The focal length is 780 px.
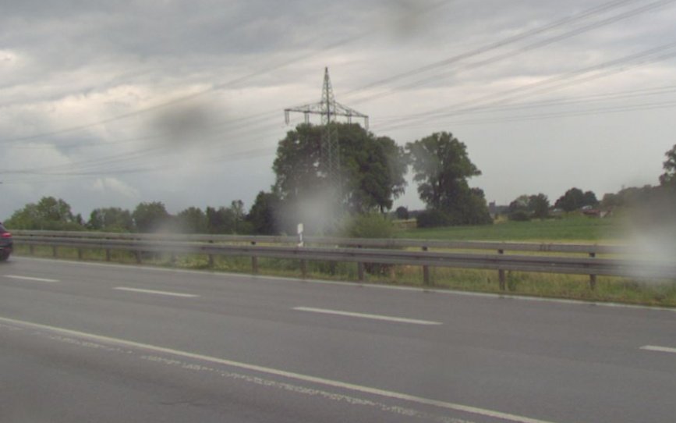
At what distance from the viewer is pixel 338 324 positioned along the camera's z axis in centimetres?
1092

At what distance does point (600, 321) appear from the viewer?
10.6 metres

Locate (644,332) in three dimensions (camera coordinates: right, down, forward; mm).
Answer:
(3872, 1486, 9624)

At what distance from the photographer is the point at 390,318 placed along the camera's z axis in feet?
37.7

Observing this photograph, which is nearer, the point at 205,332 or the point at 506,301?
the point at 205,332

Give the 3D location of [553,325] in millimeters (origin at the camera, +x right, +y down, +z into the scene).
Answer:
(2948, 1502, 10441)

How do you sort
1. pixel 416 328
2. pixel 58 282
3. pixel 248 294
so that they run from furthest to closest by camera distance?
pixel 58 282 → pixel 248 294 → pixel 416 328

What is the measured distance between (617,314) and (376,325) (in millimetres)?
3637

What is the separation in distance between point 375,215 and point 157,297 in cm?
4639

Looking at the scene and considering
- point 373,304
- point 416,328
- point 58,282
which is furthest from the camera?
point 58,282

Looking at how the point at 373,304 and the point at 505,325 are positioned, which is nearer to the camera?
the point at 505,325

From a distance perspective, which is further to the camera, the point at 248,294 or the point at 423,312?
the point at 248,294

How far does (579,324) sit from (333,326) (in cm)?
338

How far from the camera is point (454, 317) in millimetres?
11467

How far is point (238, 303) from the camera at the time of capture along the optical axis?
46.2 feet

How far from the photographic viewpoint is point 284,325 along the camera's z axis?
10.9 m

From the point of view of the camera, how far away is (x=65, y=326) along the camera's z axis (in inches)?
456

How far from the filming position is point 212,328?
35.9ft

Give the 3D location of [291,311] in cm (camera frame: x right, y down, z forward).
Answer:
(-73, 156, 1263)

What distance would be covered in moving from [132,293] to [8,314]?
3529 mm

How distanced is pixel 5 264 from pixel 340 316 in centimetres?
1751

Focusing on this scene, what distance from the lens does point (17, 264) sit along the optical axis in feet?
87.6

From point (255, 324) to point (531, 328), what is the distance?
391 cm
